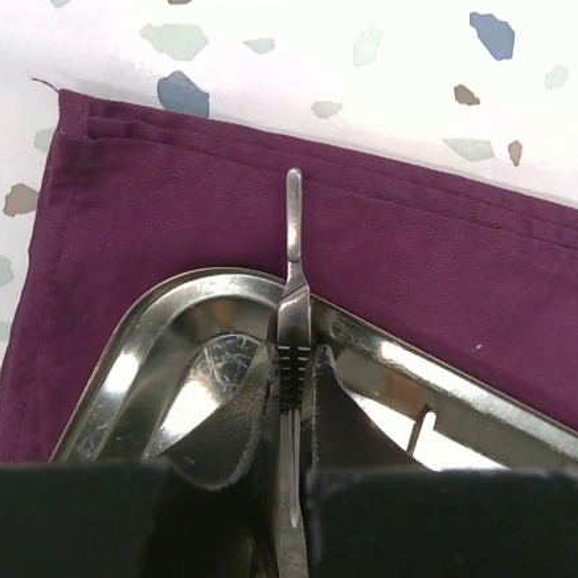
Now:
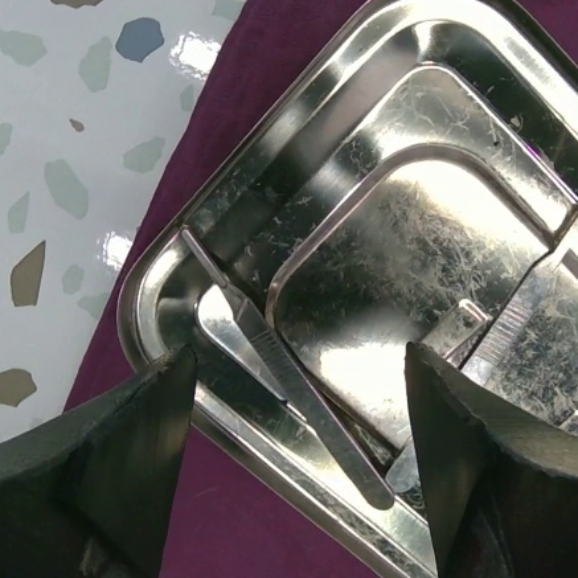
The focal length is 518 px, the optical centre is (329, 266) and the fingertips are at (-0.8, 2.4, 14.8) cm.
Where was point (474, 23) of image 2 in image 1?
[245, 291]
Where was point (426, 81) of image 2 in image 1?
[222, 350]
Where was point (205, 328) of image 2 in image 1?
out of view
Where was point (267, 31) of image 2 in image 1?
[35, 368]
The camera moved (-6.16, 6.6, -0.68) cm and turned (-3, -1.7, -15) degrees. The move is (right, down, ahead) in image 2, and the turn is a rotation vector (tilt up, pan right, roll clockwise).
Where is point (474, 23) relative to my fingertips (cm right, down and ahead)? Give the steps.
In image 1: (245, 291)
Lens distortion: small
Corrected for the turn = (245, 291) rotated by (3, 1.7, 15) degrees = (260, 244)
Disparity in y = 244 - 23 = 221 px
Pixels from centre = 244 - 266 = -22 px
Depth = (focal length × move down - pixels from centre × move ahead) / disparity = (518 × 6.6 - (-22) × (-0.68)) / 221 = (3418.8 - 14.96) / 221 = 3403.84 / 221 = 15.4 cm
Right of the camera = (x - centre x) × depth / focal length = (474 - 329) × 15.4 / 518 = 4.3 cm
Down from the camera = (y - centre y) × depth / focal length = (23 - 266) × 15.4 / 518 = -7.2 cm
From the fingertips = (right, down, depth) - fingertips = (4.3, -7.2, 15.4) - (-0.8, 2.4, 14.8) = (5.1, -9.6, 0.6) cm
If I closed now, would that point be between the fingertips? no
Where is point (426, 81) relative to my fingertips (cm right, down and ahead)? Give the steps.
In image 1: (222, 350)
Lens distortion: small
Corrected for the turn = (222, 350) rotated by (3, 1.7, 15) degrees = (224, 294)
Disparity in y = 294 - 81 = 213 px
Pixels from centre = 294 - 266 = 28 px
Depth = (focal length × move down - pixels from centre × move ahead) / disparity = (518 × 6.6 - 28 × (-0.68)) / 213 = (3418.8 - (-19.04)) / 213 = 3437.84 / 213 = 16.1 cm
Right of the camera = (x - centre x) × depth / focal length = (426 - 329) × 16.1 / 518 = 3.0 cm
Down from the camera = (y - centre y) × depth / focal length = (81 - 266) × 16.1 / 518 = -5.8 cm
From the fingertips = (right, down, depth) - fingertips = (3.0, -5.8, 16.1) - (-0.8, 2.4, 14.8) = (3.8, -8.2, 1.3) cm
If I closed now, would that point be between the fingertips? no
